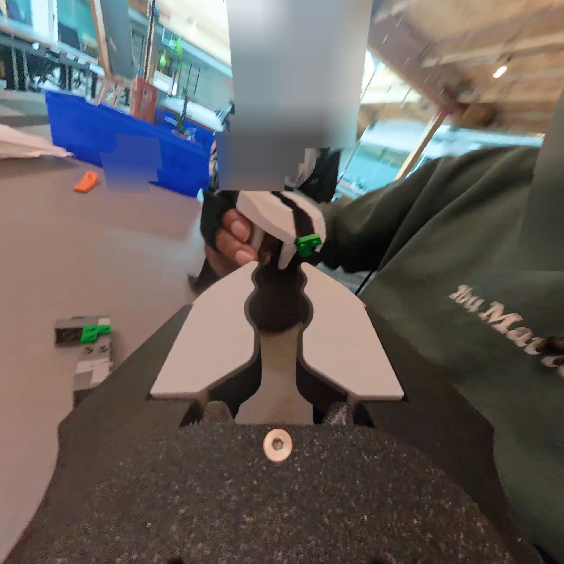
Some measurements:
Q1. Depth estimate for pixel (248,488), please.
(A) 15 millimeters (B) 43 millimeters (C) 25 millimeters (D) 74 millimeters
A1. (B)

Q2. Depth estimate for pixel (550,58), please.
(A) 3057 millimeters (B) 5228 millimeters
A2. (A)

Q3. Depth estimate for pixel (511,34), please.
(A) 4525 millimeters (B) 2948 millimeters
A3. (B)

